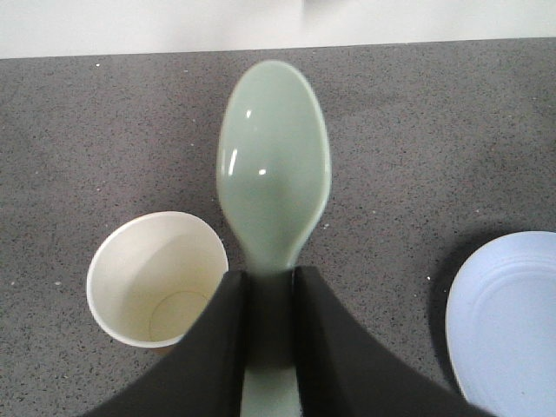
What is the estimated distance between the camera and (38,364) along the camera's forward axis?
0.368 meters

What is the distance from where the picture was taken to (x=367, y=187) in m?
0.470

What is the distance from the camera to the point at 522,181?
0.476m

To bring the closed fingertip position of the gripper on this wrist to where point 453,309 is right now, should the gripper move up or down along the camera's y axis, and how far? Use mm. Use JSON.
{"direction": "down", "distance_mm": 70}

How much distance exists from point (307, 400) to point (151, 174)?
40.9 centimetres

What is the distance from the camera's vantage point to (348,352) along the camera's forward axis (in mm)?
77

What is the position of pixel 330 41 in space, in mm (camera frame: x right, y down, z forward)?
(83, -202, 578)

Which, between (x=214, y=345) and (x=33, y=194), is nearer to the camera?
(x=214, y=345)

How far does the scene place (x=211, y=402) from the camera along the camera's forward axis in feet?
0.201

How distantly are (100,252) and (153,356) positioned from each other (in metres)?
0.135

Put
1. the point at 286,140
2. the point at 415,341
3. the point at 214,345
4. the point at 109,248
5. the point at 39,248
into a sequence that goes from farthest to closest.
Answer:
1. the point at 39,248
2. the point at 415,341
3. the point at 109,248
4. the point at 286,140
5. the point at 214,345

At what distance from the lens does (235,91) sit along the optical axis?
0.483ft

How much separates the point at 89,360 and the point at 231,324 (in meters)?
0.339

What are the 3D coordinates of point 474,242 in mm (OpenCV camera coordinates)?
(206, 51, 432)

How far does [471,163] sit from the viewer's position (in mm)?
488

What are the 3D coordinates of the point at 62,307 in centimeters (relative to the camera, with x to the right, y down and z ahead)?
(-18.7, 10.5, 39.3)

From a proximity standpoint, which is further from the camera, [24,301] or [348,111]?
[348,111]

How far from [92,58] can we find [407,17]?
1.357 ft

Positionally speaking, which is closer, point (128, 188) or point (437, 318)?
point (437, 318)

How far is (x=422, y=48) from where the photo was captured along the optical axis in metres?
0.588

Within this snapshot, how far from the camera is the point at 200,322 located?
88 millimetres

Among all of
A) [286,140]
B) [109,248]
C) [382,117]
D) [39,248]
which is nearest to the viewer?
[286,140]

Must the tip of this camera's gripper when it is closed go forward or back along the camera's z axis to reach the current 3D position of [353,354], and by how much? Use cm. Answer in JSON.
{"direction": "back", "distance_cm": 4.4}

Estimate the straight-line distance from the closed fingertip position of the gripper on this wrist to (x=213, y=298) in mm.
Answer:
26

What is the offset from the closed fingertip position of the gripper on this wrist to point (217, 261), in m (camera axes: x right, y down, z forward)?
(-0.036, 0.019, 0.182)

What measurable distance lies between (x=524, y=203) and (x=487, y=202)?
0.038 m

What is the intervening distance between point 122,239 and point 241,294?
220 millimetres
